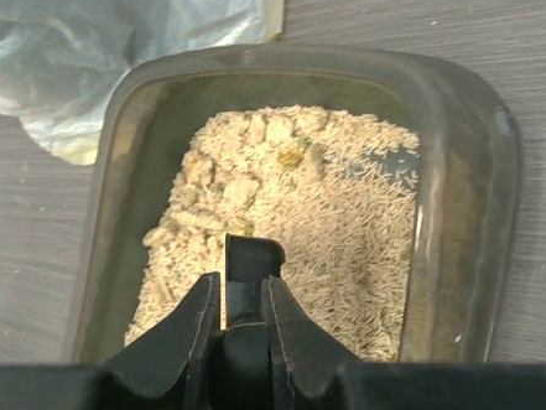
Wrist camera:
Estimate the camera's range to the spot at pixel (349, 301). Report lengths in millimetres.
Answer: 304 millimetres
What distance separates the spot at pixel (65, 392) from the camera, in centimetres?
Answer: 3.2 centimetres
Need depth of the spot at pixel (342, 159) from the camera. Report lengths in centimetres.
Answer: 33.6 centimetres
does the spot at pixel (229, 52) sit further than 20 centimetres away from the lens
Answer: Yes
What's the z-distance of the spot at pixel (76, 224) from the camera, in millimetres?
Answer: 468 millimetres
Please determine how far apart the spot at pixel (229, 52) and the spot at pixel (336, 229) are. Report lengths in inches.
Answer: 5.2 inches
